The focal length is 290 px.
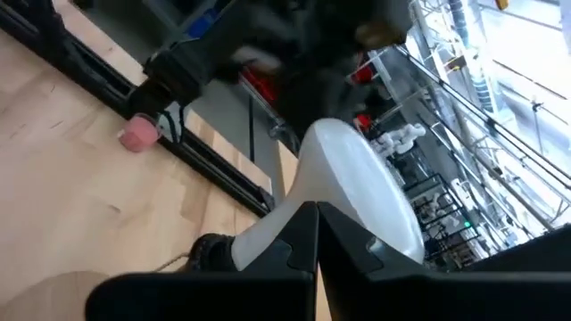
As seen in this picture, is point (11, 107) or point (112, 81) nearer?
point (11, 107)

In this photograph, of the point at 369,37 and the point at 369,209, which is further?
the point at 369,37

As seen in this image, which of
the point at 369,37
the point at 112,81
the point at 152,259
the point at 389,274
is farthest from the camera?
the point at 112,81

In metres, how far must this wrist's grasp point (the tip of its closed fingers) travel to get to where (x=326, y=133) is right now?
0.041

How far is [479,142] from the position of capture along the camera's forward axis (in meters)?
4.653

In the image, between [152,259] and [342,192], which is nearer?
[342,192]

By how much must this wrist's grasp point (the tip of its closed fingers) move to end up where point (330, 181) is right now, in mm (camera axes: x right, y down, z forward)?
(8, -10, 18)

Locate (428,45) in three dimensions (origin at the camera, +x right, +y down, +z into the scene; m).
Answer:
(2.211, -1.804, 4.474)

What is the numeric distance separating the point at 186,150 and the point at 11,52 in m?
0.270

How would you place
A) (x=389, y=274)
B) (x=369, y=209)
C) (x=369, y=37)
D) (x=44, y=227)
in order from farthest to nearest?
(x=44, y=227) → (x=369, y=37) → (x=369, y=209) → (x=389, y=274)

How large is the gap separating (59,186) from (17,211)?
0.051 m

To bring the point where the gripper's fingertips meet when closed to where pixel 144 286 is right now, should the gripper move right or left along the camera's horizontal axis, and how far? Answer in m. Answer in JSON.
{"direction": "left", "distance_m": 0.028}

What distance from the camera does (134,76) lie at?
1.843 ft

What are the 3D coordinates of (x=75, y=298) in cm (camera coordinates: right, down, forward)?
(-19.4, 12.6, 26.0)

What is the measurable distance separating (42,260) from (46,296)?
0.053m

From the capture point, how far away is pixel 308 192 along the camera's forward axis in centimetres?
13.8

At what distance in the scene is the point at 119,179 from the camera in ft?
1.334

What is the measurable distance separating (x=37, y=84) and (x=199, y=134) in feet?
0.975

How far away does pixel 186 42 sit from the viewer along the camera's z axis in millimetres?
446

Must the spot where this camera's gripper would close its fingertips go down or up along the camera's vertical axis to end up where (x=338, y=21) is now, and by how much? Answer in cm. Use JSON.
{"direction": "up", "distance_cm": 12.2}

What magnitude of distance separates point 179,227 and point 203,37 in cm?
30.0

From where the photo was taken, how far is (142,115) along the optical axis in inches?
18.22

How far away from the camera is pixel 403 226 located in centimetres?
12.4

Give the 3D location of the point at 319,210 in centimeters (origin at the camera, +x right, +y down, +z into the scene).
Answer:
(1.1, 1.6, 9.5)

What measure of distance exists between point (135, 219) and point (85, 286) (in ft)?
0.420

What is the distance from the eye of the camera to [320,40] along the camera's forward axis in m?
0.212

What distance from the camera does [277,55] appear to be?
216 mm
